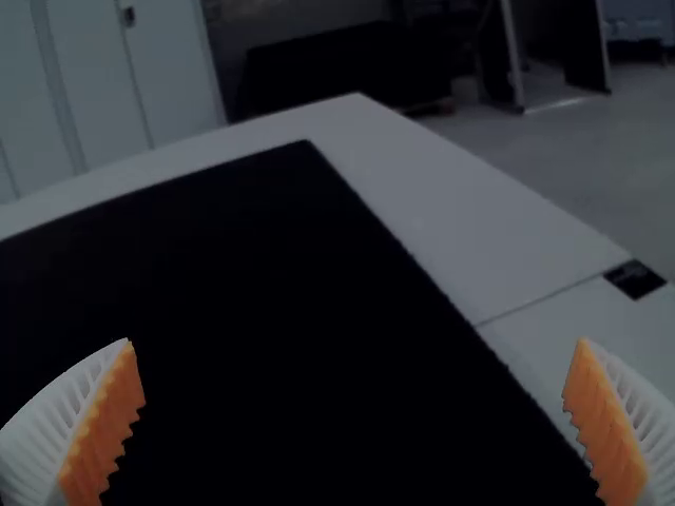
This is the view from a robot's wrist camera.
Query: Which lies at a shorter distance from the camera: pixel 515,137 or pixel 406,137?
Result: Pixel 406,137
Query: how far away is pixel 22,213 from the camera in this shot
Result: Approx. 0.91 m
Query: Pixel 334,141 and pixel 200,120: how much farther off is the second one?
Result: Approx. 2.46 m
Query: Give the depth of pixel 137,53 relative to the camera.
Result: Approx. 3.02 m
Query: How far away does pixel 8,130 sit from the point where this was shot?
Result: Approx. 2.95 m
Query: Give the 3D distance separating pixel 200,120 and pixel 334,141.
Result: Approx. 2.69 m
